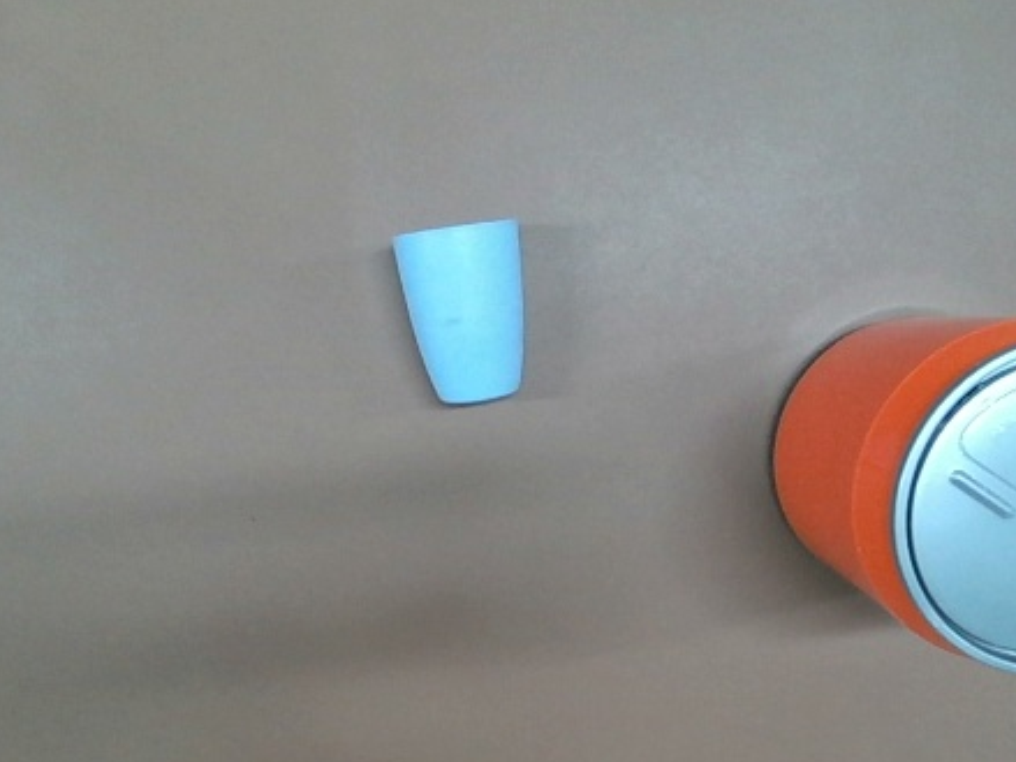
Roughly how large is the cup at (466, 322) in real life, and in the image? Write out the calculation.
Actual size ≈ 10.5 cm
Opposite edges: (454, 228), (477, 402)
Apparent size = √((477 − 454)² + (402 − 228)²) = 176 px
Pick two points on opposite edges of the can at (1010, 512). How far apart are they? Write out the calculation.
Actual size ≈ 17.1 cm
Opposite edges: (1010, 318), (1010, 670)
Apparent size = 670 − 318 = 352 px
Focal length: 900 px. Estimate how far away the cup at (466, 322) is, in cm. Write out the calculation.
Depth = focal length × actual size / apparent size = 900 × 10.5 / 176 = 53.7 cm
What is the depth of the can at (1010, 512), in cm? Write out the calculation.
Depth = focal length × actual size / apparent size = 900 × 17.1 / 352 = 43.7 cm
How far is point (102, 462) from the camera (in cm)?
62.1
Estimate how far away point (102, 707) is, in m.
0.658
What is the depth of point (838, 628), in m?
0.640
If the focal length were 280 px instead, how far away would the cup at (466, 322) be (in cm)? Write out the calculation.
Depth = focal length × actual size / apparent size = 280 × 10.5 / 176 = 16.7 cm
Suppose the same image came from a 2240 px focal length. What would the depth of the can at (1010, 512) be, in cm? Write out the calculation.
Depth = focal length × actual size / apparent size = 2240 × 17.1 / 352 = 108.8 cm
